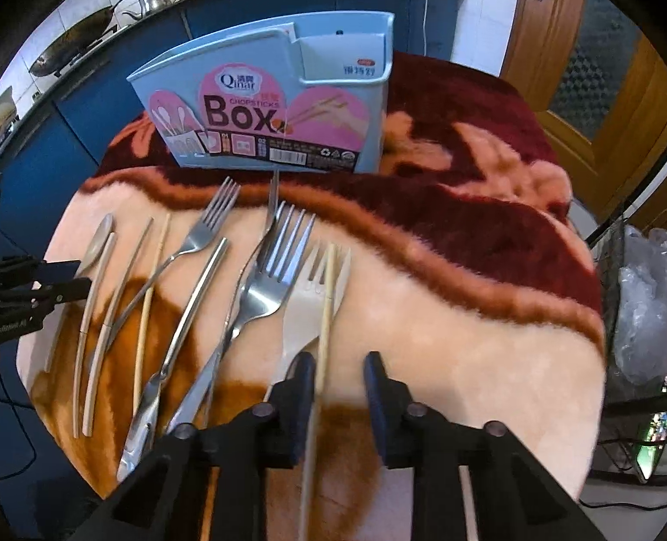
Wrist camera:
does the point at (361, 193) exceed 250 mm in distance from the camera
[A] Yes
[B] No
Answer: B
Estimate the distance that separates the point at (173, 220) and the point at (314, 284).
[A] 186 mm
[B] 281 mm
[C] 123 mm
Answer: C
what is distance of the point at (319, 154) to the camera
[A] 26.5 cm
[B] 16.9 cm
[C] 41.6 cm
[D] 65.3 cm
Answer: B
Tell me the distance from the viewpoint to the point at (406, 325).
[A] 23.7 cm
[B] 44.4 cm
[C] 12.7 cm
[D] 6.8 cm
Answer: C
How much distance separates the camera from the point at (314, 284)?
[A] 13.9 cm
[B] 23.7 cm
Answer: A
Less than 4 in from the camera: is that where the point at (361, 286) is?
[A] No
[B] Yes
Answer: A
